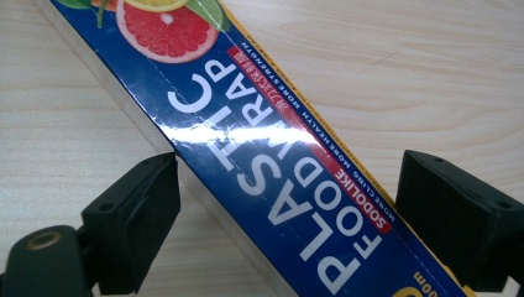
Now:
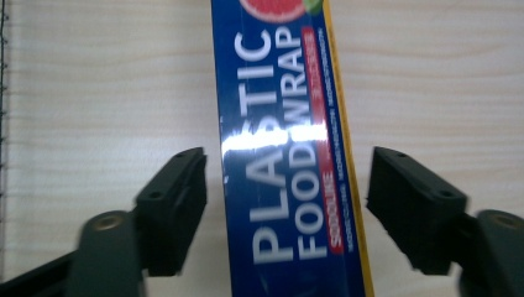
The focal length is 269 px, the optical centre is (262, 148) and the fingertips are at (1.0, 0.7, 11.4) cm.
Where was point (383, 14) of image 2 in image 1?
[313, 62]
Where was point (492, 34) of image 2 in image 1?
[416, 90]
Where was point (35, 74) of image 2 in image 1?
out of view
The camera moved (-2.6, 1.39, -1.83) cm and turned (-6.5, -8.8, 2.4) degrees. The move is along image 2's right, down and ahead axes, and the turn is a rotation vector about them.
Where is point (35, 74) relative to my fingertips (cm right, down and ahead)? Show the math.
Match in image 1: out of view, so can't triangulate
Estimated depth: about 14.2 cm
Right of the camera = (x - centre x) * depth / focal length = (35 - 262) * 14.2 / 269 = -12.0 cm
Down from the camera = (y - centre y) * depth / focal length = (74 - 148) * 14.2 / 269 = -3.9 cm
From the fingertips = (right, down, depth) - fingertips = (-12.0, -3.9, 14.2) - (1.0, 0.7, 11.4) = (-13.0, -4.6, 2.8) cm
Between the fingers? no
